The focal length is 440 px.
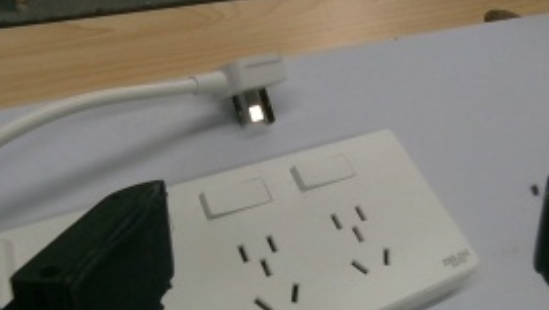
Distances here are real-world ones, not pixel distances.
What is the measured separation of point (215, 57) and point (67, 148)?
5.04 inches

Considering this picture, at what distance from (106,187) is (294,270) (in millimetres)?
106

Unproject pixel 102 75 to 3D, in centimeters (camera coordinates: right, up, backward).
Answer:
(-11.3, 5.2, -30.1)

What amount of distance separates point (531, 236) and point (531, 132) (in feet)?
0.28

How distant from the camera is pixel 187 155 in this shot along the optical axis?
0.789 feet

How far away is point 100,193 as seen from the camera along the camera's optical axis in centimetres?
22.1

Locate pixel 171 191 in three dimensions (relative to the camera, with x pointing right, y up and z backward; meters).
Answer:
(-0.045, -0.016, -0.196)

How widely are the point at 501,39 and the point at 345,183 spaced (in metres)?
0.23

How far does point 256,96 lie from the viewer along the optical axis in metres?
0.25

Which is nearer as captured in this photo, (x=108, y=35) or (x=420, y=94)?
(x=420, y=94)

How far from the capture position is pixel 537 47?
1.126 ft

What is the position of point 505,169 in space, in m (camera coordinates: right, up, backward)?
(0.142, -0.009, -0.258)

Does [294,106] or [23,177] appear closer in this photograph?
[23,177]

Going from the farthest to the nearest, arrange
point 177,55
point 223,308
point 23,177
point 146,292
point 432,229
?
point 177,55 → point 23,177 → point 432,229 → point 223,308 → point 146,292

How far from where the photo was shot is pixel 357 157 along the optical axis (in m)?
0.22

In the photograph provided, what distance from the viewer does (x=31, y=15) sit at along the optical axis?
133.0 cm

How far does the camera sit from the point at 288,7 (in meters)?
0.37

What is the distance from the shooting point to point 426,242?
0.635 feet

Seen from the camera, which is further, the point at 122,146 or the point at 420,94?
the point at 420,94

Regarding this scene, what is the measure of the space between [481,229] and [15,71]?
0.987 feet

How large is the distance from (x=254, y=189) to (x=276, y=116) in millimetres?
76

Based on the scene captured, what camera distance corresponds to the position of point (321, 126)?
26.4 centimetres

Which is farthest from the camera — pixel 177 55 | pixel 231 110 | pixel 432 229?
pixel 177 55
